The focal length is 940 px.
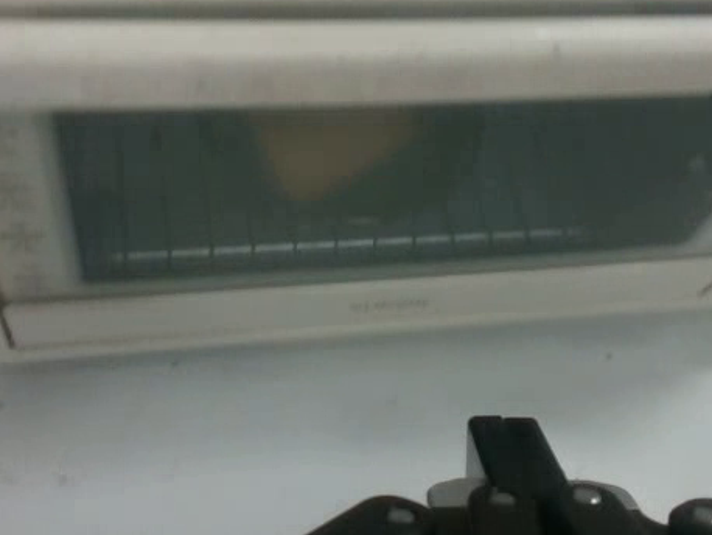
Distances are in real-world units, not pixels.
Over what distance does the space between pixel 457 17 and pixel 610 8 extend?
0.057 metres

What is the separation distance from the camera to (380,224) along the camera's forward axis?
485 mm

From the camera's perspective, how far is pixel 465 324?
558 mm

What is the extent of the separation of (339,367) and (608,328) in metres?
0.180

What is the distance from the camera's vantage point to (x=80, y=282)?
0.446 metres

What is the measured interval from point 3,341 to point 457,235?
238 mm

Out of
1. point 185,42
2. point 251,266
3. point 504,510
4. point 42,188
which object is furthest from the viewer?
point 251,266

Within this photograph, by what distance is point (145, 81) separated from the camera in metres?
0.278

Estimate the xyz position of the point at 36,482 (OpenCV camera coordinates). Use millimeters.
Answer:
(-171, 115, 502)

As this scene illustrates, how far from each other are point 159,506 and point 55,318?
0.119 metres

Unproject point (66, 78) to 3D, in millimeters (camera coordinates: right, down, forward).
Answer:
(-82, -54, 270)

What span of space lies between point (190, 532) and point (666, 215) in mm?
308

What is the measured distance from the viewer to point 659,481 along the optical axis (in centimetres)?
55.4

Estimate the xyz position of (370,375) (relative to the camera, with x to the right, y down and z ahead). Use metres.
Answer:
(0.009, 0.065, 0.564)

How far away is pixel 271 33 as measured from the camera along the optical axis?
29.4 cm

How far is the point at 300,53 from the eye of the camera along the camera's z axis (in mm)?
294

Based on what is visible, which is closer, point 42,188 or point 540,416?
point 42,188

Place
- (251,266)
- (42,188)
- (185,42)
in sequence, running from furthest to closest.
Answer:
(251,266) → (42,188) → (185,42)

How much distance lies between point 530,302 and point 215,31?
31.1 centimetres

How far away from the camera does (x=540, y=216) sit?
50.5cm

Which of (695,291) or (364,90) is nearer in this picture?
(364,90)

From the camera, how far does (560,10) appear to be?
0.337 meters

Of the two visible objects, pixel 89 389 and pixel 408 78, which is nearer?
pixel 408 78
